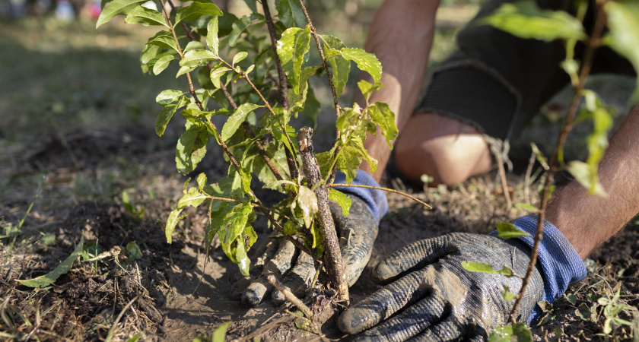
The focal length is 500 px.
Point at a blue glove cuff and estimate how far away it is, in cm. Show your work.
Position in the image: (551, 260)
Opposite edges: (535, 214), (562, 293)
Apparent size = √((562 − 535)² + (293 − 214)²) = 83 px
Real size ≈ 8.6 cm
Depth = focal length × real size ÷ apparent size = 500 × 8.6 ÷ 83 = 51.8 cm
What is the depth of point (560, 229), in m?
0.537
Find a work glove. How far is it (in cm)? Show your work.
Position in the image: (302, 264)
Opposite edges: (243, 300), (386, 200)
Apparent size = √((386 − 243)² + (300 − 200)²) = 174 px
Real size ≈ 19.3 cm
Depth = focal length × real size ÷ apparent size = 500 × 19.3 ÷ 174 = 55.5 cm
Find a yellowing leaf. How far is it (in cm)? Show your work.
Position in the image: (57, 270)
Opposite edges: (29, 286), (84, 242)
Apparent size = √((84 − 29)² + (286 − 242)²) = 70 px
Real size ≈ 7.4 cm
Depth = focal length × real size ÷ apparent size = 500 × 7.4 ÷ 70 = 52.9 cm
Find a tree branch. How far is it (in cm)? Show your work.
Position in the image: (323, 215)
Opposite edges: (303, 127), (346, 300)
Apparent size = √((346 − 303)² + (300 − 127)²) = 178 px
Real size ≈ 17.0 cm
Depth = focal length × real size ÷ apparent size = 500 × 17.0 ÷ 178 = 47.8 cm
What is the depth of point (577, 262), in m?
0.515
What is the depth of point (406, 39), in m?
0.783
